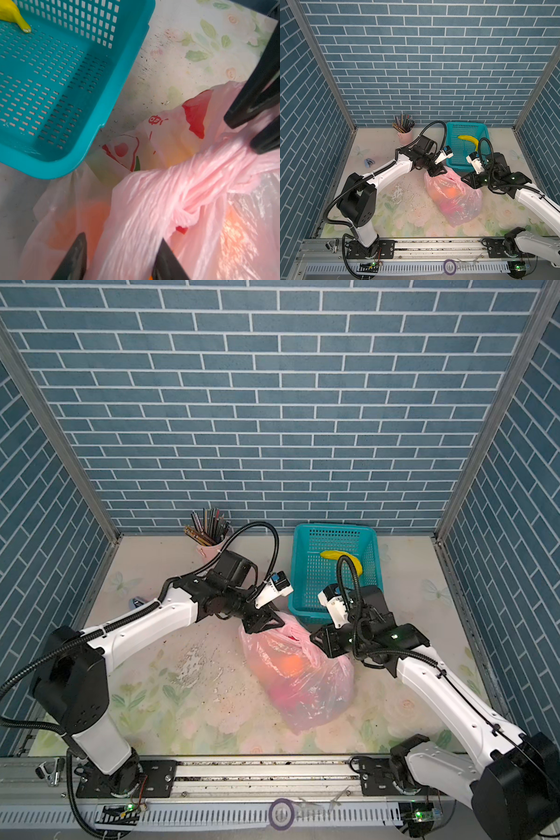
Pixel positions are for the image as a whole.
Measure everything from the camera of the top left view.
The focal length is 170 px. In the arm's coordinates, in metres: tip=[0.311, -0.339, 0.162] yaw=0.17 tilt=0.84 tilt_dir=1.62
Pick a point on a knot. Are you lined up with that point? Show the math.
Knot: pixel (193, 193)
Going straight down, the gripper lands at: (116, 240)
Offset right in the image ≈ 0.042 m
Offset up in the image ≈ 0.022 m
Image right, in the arm's axes = (cos(yaw), sin(yaw)) = (cos(0.17), sin(0.17)) = (0.986, 0.169)
Image up, in the arm's axes = (-sin(yaw), cos(yaw)) = (-0.169, 0.986)
Move = offset right * image right + offset up * image up = 0.042 * (0.986, 0.169) + 0.022 * (-0.169, 0.986) = (0.038, 0.029) m
New position = tip + move = (0.311, -0.339) + (0.038, 0.029) = (0.349, -0.310) m
Length of the move = sqrt(0.038^2 + 0.029^2) = 0.048 m
Lined up (within 0.02 m)? 0.048 >= 0.02, so no
